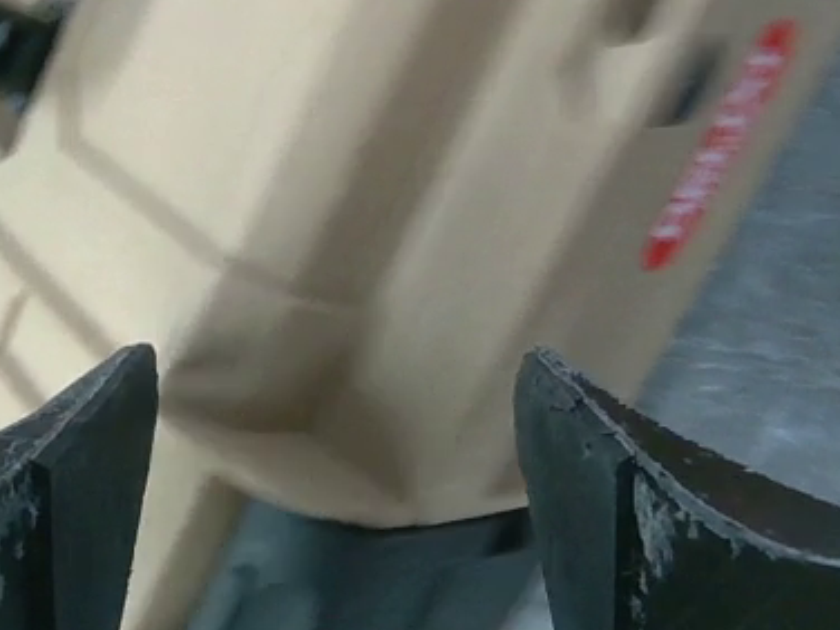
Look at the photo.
Give the straight-line distance between the black latch and the tool tip. -> Approximately 1.8 inches
